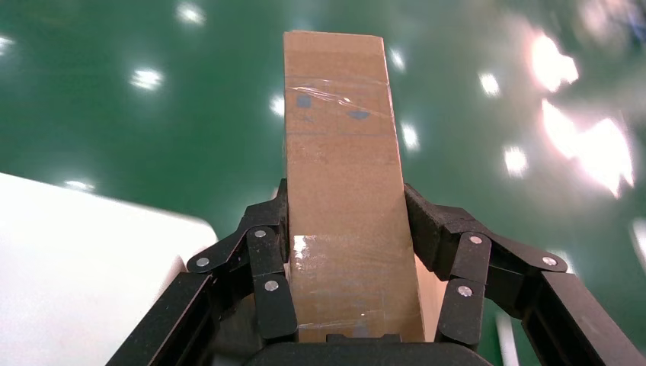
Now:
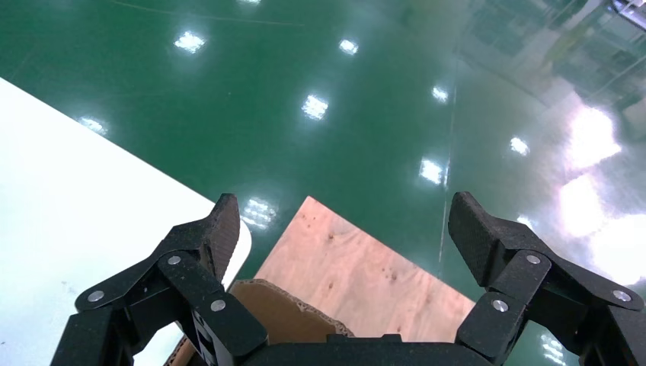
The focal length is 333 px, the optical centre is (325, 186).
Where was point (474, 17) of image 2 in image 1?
out of view
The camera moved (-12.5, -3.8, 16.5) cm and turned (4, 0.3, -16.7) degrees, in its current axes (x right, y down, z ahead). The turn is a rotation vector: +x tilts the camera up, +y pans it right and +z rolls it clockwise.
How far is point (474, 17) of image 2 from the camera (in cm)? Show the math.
Match in image 1: out of view, so can't triangulate
Estimated depth: about 243.7 cm
